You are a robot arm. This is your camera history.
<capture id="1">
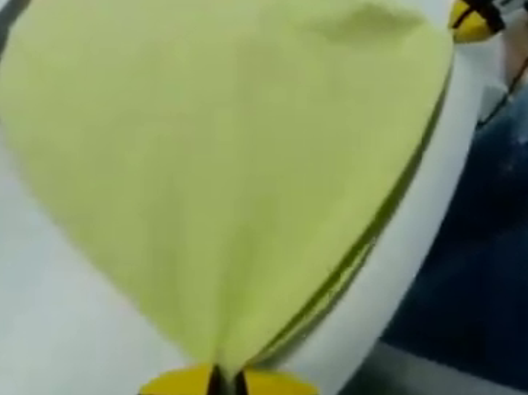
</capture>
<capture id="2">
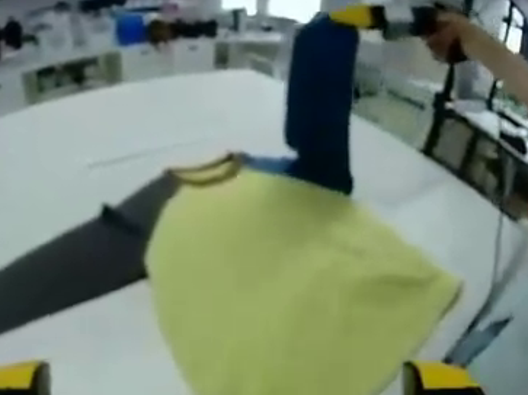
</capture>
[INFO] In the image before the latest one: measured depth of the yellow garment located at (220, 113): 6 inches
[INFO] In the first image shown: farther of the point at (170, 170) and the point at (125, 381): The point at (170, 170)
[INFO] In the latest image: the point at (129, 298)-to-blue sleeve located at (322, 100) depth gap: 4 inches
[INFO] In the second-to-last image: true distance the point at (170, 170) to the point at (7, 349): 5 inches
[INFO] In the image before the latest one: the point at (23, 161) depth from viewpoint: 5 inches
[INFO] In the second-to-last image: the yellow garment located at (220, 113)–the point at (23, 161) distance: 5 inches
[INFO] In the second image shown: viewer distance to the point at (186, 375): 9 inches
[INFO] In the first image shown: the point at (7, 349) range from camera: 4 inches
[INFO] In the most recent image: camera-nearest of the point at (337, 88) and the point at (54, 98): The point at (337, 88)
